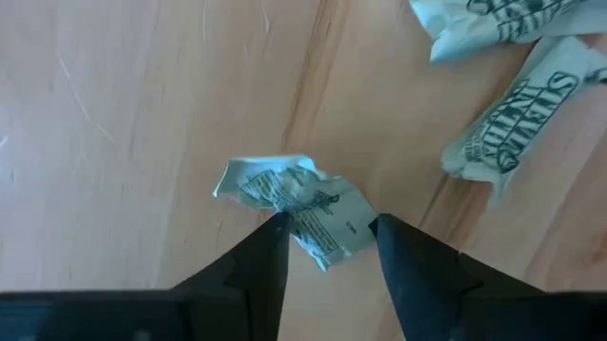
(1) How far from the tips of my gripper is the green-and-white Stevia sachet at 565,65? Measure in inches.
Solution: 3.3
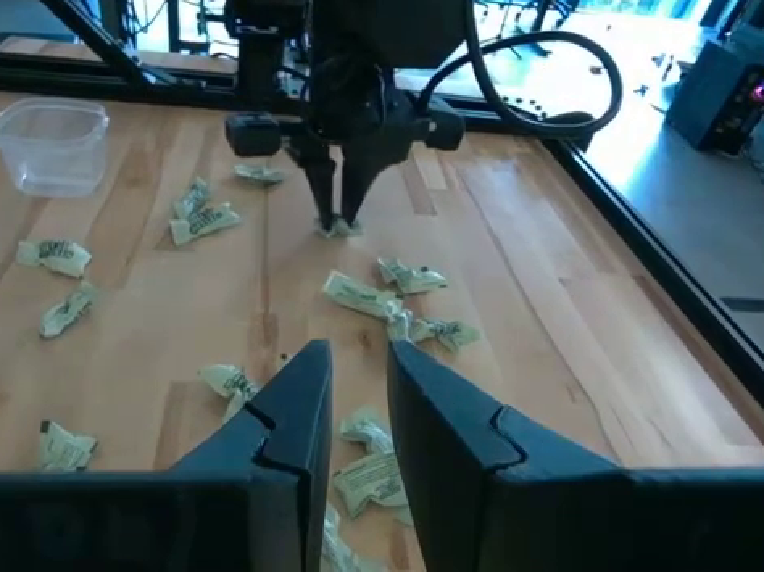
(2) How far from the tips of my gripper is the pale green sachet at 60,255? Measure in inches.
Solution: 13.4
